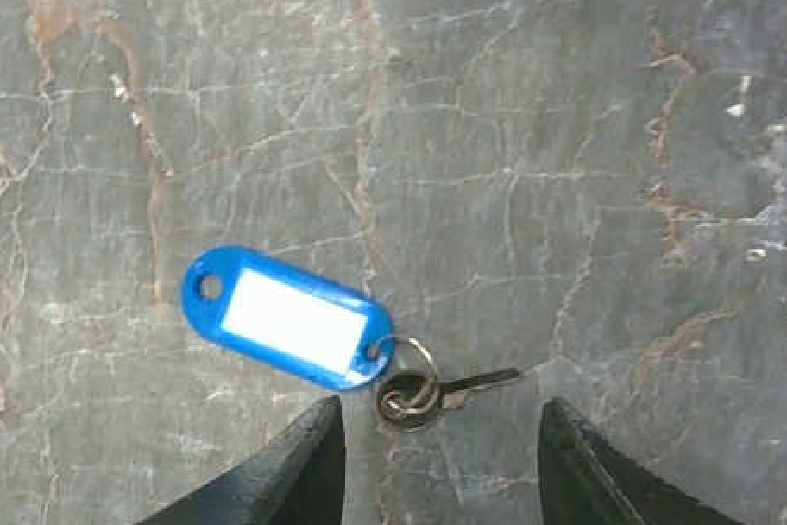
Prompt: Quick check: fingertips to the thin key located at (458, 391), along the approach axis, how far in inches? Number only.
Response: 0.5

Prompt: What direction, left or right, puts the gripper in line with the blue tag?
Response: left

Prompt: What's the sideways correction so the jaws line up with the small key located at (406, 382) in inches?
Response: 0.3 left

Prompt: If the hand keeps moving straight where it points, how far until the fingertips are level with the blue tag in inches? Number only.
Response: 1.0

